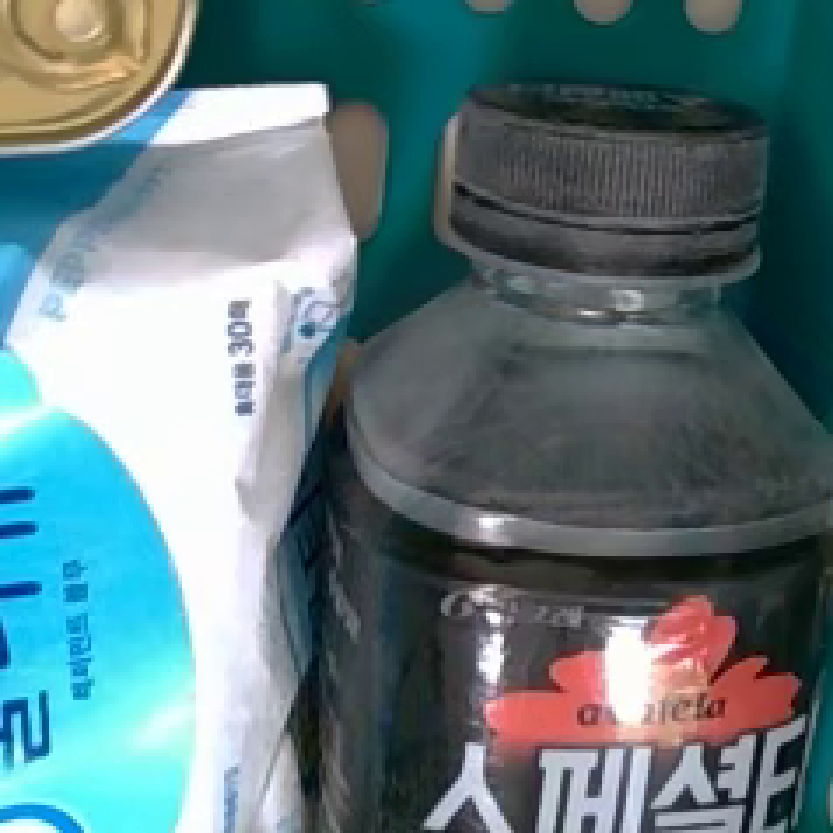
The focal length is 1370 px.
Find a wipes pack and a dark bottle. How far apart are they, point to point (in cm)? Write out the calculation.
Wipes pack: at (40, 803), depth ≈ 16.4 cm
Dark bottle: at (586, 495), depth ≈ 16.3 cm
Difference across the image ≈ 7.6 cm
Depth difference = 16.4 - 16.3 = 0.1 cm
Distance = √(difference across the image² + depth difference²) = √(7.6² + 0.1²) = 7.6 cm
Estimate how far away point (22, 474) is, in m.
0.161
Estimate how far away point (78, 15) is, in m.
0.149
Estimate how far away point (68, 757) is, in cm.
16.4
